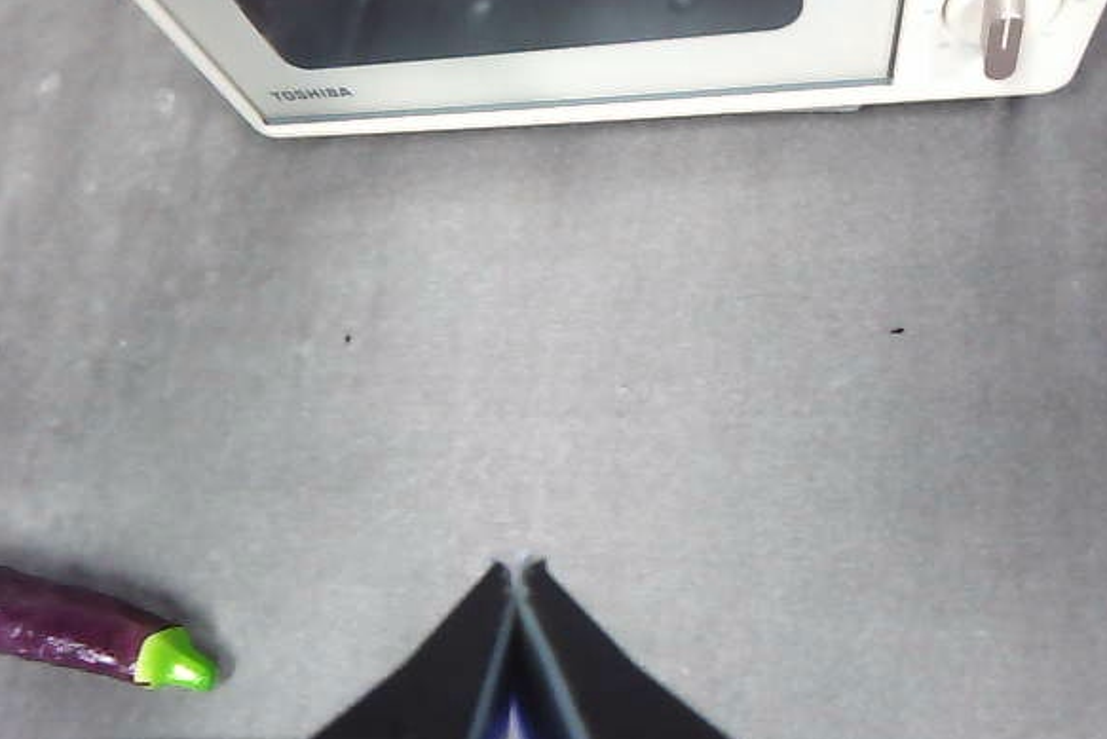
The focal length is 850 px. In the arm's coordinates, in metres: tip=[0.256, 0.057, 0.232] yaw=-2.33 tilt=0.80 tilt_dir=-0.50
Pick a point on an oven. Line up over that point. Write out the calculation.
Oven: at (566, 40)
Spot straight below the gripper: (664, 693)
Gap right in the picture ≈ -0.017 m
Gap up in the picture ≈ 0.251 m
Picture right, in the arm's axes = (cos(yaw), sin(yaw)) = (cos(-2.33), sin(-2.33)) = (-0.688, -0.725)
Picture up, in the arm's axes = (-sin(yaw), cos(yaw)) = (0.725, -0.688)
Move = gap right × picture right + gap up × picture up = -0.017 × (-0.688, -0.725) + 0.251 × (0.725, -0.688) = (0.194, -0.160) m
Target = tip + move = (0.256, 0.057) + (0.194, -0.160) = (0.450, -0.103) m
Distance to move = √(0.194² + (-0.160)²) = 0.251 m
Lined up before moving (within 0.02 m)? 0.251 ≥ 0.02, so no
